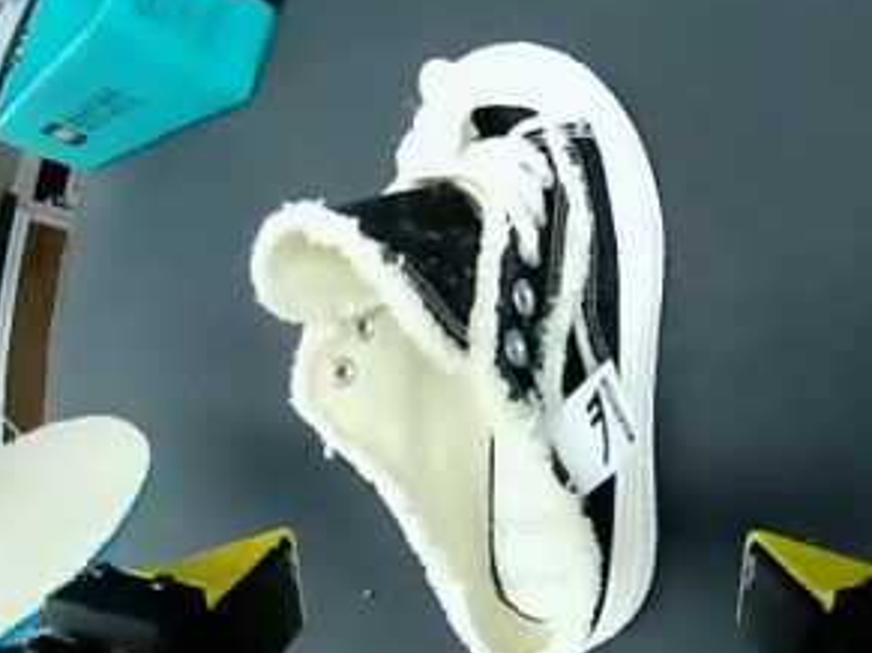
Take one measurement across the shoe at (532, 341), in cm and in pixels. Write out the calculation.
Physical size ≈ 14.5 cm
Edge pixels: (354, 469), (664, 248)
Apparent size = √((664 - 354)² + (469 - 248)²) = 381 px
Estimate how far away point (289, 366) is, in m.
0.360
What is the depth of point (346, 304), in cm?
20.7
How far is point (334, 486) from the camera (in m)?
0.325
